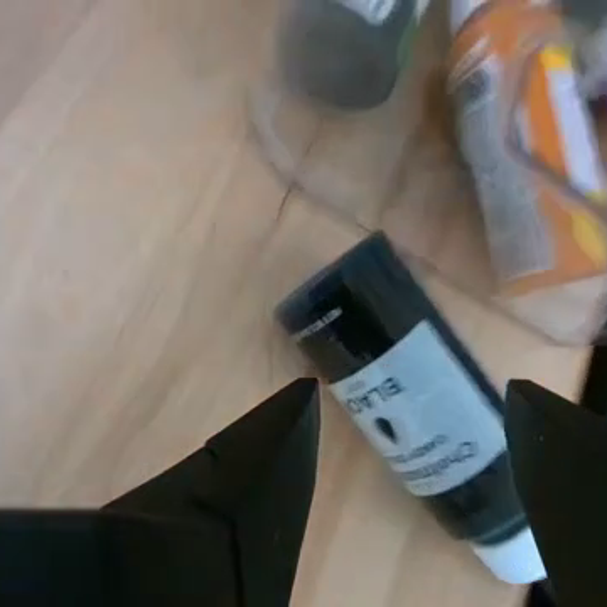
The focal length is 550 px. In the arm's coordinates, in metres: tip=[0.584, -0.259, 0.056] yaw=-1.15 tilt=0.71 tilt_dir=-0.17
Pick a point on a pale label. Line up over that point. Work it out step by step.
Pale label: at (405, 405)
Spot straight below the gripper: (357, 410)
Error right in the image ~ 0.010 m
Error up in the image ~ 0.001 m
Image right, in the arm's axes = (cos(yaw), sin(yaw)) = (cos(-1.15), sin(-1.15)) = (0.408, -0.913)
Image up, in the arm's axes = (-sin(yaw), cos(yaw)) = (0.913, 0.408)
Move = error right * image right + error up * image up = 0.010 * (0.408, -0.913) + 0.001 * (0.913, 0.408) = (0.005, -0.009) m
Target = tip + move = (0.584, -0.259) + (0.005, -0.009) = (0.589, -0.268) m
Distance to move = sqrt(0.005**2 + (-0.009)**2) = 0.010 m
Lined up already (within 0.02 m)? 0.010 < 0.02, so yes
